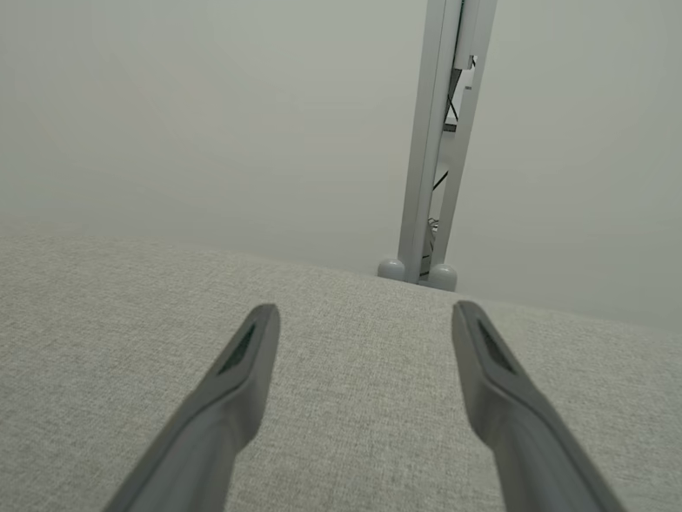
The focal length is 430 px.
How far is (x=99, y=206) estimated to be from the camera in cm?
70.7

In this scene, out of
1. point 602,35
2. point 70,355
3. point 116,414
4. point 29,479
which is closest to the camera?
point 29,479

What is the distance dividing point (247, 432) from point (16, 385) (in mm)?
158

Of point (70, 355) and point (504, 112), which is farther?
point (504, 112)

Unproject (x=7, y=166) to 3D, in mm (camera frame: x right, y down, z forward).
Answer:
(-549, -146, 723)

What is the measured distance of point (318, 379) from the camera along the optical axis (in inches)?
7.83

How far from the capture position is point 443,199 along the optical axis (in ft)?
1.844

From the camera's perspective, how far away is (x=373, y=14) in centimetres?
48.2

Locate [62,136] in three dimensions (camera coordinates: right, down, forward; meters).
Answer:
(-0.420, -0.180, 0.665)

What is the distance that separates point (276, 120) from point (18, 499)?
496mm

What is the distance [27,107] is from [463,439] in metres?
0.773

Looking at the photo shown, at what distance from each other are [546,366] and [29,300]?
28.7cm

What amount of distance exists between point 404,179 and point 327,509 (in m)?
0.461

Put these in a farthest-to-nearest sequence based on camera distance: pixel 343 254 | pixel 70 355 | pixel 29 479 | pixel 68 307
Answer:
pixel 343 254 → pixel 68 307 → pixel 70 355 → pixel 29 479

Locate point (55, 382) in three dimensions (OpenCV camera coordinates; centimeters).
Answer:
(-12.3, 5.5, 18.5)

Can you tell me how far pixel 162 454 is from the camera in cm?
6.4

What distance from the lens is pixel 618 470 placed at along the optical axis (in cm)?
16.3

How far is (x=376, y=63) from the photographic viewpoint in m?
0.502

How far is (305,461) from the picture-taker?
0.157 metres

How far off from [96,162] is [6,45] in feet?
0.632

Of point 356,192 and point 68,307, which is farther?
point 356,192

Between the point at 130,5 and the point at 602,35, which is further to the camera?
the point at 130,5

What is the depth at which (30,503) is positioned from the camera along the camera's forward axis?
0.136 metres
